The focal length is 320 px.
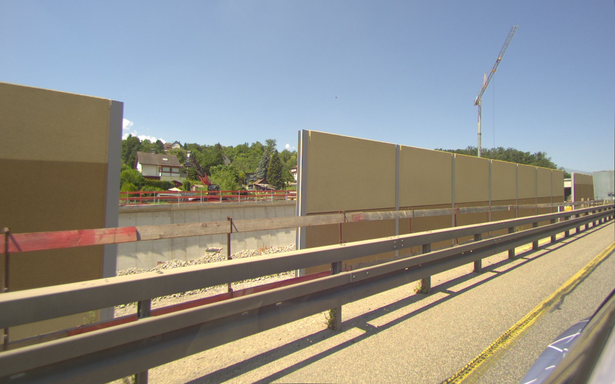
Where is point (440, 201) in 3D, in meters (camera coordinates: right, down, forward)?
(6.44, 0.61, 14.97)

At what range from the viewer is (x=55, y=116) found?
18.9ft

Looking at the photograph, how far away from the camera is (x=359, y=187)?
11.3 m

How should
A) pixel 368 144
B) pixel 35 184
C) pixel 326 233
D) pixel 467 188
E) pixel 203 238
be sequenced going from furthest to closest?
pixel 203 238, pixel 467 188, pixel 368 144, pixel 326 233, pixel 35 184

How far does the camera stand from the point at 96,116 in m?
6.18

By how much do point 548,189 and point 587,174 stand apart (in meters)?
18.3

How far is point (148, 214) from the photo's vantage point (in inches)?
1051

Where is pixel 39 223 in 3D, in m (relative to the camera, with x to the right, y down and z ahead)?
(-4.63, 0.60, 5.58)

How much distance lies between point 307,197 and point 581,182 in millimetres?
41604

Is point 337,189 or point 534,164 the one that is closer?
point 337,189

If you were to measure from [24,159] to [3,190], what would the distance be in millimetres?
578

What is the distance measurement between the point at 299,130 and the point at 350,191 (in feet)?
9.15

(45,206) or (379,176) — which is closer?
(45,206)

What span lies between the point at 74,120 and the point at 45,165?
0.94 metres

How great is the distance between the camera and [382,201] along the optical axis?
12.1 meters

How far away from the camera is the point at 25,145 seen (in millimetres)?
5491

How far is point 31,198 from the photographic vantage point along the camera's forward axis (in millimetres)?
5543

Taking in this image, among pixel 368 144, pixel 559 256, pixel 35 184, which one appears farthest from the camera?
pixel 368 144

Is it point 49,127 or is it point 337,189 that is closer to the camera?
point 49,127

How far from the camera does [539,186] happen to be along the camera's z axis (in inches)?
1017

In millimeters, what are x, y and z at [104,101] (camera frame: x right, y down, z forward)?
(-3921, -1658, 6284)

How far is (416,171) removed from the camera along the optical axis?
1369 centimetres

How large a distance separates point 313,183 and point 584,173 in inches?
1709
